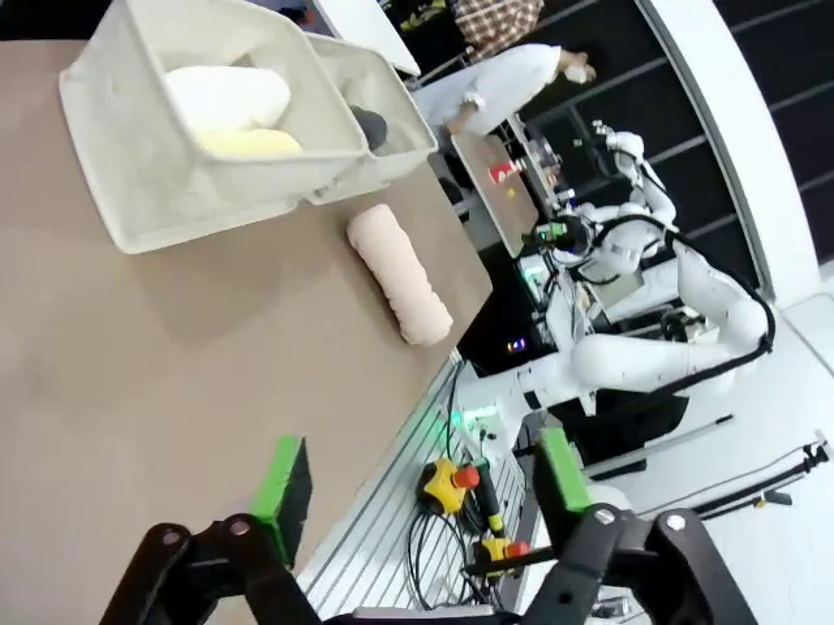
[request] open gripper how much for the pale pink towel @ column 378, row 237 in centimeters?
[reply] Something like 6.3 cm.
[request] What's the range from the camera to the pale pink towel @ column 378, row 237 in centimeters?
[reply] The depth is 64.9 cm.
[request] What is the maximum extent of the pale pink towel @ column 378, row 237 in centimeters?
[reply] I'd put the pale pink towel @ column 378, row 237 at 21.5 cm.
